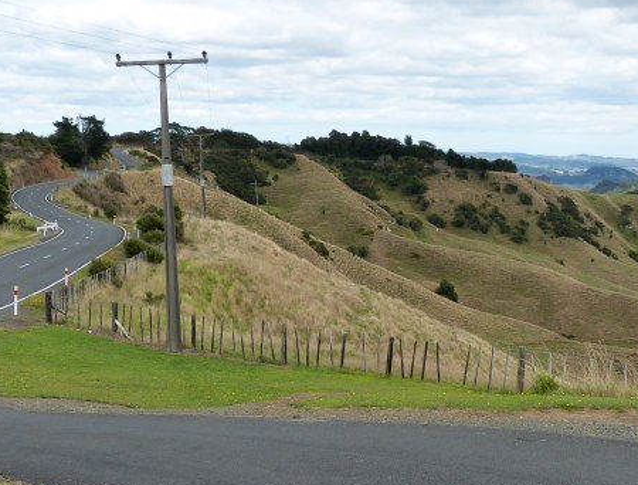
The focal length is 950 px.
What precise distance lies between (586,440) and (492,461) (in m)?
2.30

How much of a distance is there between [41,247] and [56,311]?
24152 millimetres

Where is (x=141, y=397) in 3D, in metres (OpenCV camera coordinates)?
(-4.22, 3.68, 22.31)

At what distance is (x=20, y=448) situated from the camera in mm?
15191

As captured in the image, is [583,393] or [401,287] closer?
[583,393]

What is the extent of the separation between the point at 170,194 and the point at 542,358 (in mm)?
32283

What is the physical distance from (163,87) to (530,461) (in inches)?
781

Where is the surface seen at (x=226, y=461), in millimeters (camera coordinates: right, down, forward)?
(-1365, 3212, 13869)

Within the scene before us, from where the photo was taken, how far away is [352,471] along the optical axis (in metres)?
12.9

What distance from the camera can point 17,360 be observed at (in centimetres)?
2610

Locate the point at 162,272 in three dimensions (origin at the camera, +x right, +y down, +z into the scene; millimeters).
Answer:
(-7441, 1453, 44681)

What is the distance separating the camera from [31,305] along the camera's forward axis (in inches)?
1407

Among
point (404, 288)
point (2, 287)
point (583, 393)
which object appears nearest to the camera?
point (583, 393)

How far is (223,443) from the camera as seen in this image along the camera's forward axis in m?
15.5

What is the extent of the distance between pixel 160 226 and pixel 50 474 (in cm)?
5080

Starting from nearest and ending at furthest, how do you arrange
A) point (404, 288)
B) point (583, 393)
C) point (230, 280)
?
point (583, 393)
point (230, 280)
point (404, 288)

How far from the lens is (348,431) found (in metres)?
16.4

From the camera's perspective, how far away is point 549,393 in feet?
72.8

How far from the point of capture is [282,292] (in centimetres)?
4915

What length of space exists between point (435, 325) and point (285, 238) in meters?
24.5

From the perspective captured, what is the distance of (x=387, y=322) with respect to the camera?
51801 millimetres

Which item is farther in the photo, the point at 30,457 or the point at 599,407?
the point at 599,407

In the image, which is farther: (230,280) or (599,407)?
(230,280)
